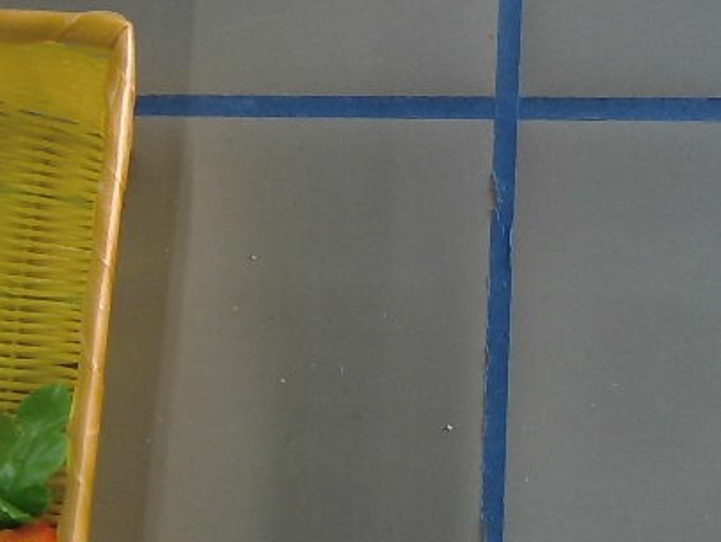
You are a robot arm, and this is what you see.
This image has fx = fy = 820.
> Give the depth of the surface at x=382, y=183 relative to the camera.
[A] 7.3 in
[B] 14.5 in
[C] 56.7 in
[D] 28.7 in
B
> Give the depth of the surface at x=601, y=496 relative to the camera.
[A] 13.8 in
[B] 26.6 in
A
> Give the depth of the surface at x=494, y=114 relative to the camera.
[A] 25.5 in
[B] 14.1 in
B
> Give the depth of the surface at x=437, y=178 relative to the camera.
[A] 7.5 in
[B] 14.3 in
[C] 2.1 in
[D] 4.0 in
B
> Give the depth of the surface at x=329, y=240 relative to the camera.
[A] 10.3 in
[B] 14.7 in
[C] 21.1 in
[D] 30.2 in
B
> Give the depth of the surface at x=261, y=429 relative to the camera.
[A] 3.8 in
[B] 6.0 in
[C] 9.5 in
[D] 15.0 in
D
